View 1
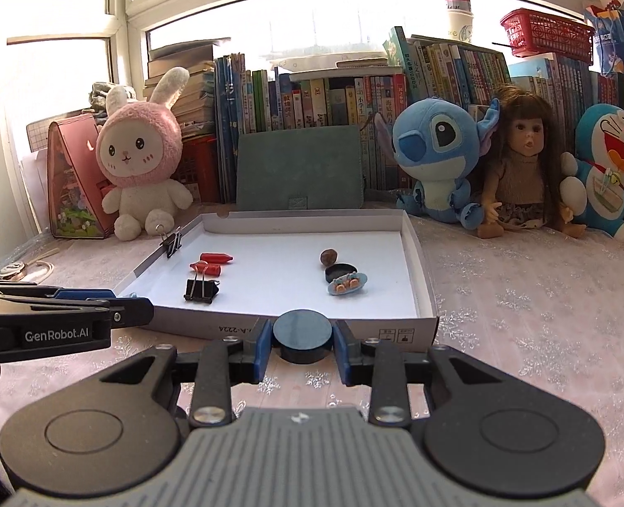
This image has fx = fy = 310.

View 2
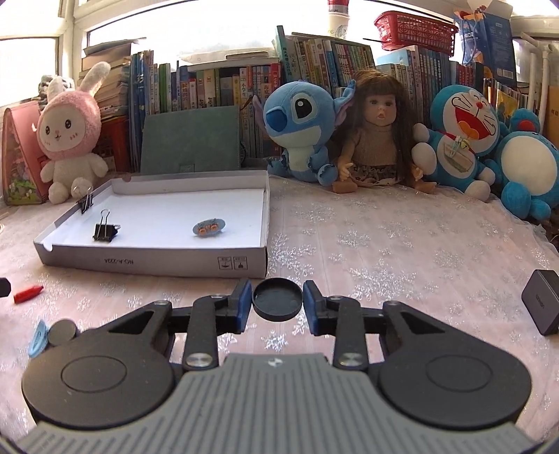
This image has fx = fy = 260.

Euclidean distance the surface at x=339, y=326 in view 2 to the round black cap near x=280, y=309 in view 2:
0.059 m.
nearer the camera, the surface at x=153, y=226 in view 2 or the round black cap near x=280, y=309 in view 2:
The round black cap near x=280, y=309 in view 2.
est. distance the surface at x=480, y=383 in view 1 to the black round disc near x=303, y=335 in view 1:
0.072 m.
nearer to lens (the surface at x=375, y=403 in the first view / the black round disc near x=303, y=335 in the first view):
The surface at x=375, y=403 in the first view.
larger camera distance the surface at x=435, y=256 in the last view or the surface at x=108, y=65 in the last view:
The surface at x=108, y=65 in the last view.
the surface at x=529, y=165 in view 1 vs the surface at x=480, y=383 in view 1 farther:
The surface at x=529, y=165 in view 1.
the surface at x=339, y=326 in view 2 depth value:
0.074 m.
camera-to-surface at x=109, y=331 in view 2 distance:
0.064 m.
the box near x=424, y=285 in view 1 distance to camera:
0.262 m.
